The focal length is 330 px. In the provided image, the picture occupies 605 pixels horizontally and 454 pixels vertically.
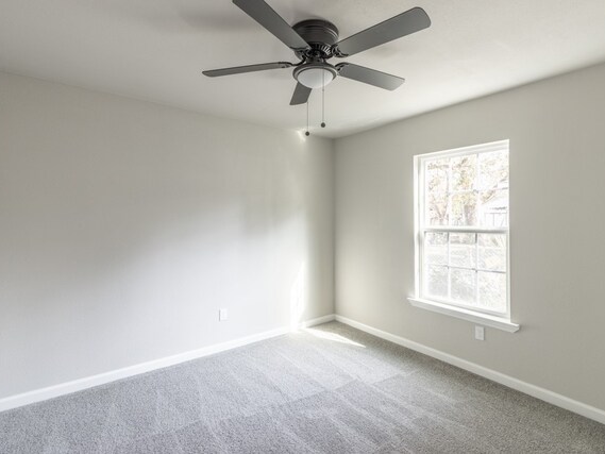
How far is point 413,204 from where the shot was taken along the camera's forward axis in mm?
3485

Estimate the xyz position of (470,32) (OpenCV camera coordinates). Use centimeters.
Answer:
(97, -112, 189)

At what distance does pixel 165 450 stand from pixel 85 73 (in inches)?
105

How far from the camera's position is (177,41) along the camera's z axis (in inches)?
81.5

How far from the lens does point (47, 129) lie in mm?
2715

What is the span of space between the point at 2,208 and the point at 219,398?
2.16m

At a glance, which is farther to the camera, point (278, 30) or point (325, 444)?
point (325, 444)

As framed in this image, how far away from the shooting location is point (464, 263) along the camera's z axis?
3.12 metres

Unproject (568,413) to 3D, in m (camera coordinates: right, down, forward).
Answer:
(1.91, 1.34, 2.32)

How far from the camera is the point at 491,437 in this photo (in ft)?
6.85

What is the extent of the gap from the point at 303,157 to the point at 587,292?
309 centimetres

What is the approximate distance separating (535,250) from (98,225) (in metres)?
3.59

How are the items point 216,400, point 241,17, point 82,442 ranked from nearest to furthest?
point 241,17
point 82,442
point 216,400

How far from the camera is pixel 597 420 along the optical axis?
222 centimetres

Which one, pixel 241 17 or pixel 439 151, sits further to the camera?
pixel 439 151

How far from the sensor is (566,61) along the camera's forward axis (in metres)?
2.20

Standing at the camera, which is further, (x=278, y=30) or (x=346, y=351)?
(x=346, y=351)

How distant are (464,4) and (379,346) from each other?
3.11 m

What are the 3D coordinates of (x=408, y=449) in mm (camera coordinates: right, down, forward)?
(651, 1357, 2012)

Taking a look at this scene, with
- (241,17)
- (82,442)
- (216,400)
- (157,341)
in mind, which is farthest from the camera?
(157,341)

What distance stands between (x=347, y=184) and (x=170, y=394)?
2966 mm

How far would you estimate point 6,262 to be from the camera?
2570 mm

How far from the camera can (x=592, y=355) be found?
227 cm
